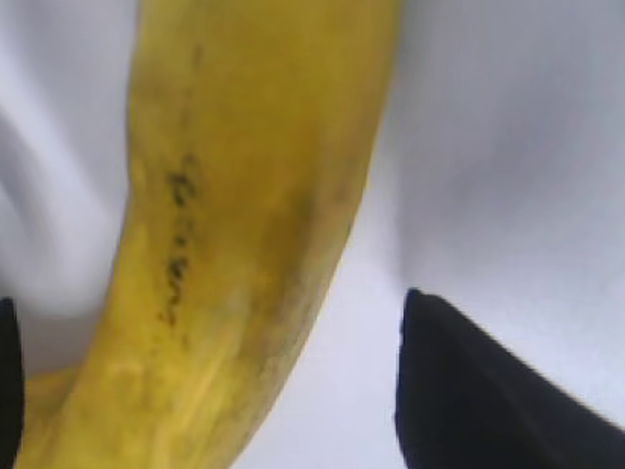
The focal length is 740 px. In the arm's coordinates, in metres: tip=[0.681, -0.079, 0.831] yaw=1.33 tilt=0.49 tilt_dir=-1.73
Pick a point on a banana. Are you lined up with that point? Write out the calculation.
Banana: at (249, 163)
Spot straight below the gripper: (207, 351)
Offset right in the image ≈ 0.006 m
Offset up in the image ≈ 0.035 m
Image right, in the arm's axes = (cos(yaw), sin(yaw)) = (cos(1.33), sin(1.33)) = (0.238, 0.971)
Image up, in the arm's axes = (-sin(yaw), cos(yaw)) = (-0.971, 0.238)
Move = offset right · image right + offset up · image up = 0.006 · (0.238, 0.971) + 0.035 · (-0.971, 0.238) = (-0.033, 0.014) m
New position = tip + move = (0.681, -0.079) + (-0.033, 0.014) = (0.648, -0.065) m
Distance to move = √((-0.033)² + 0.014²) = 0.036 m
Lined up (within 0.02 m)? 0.036 ≥ 0.02, so no
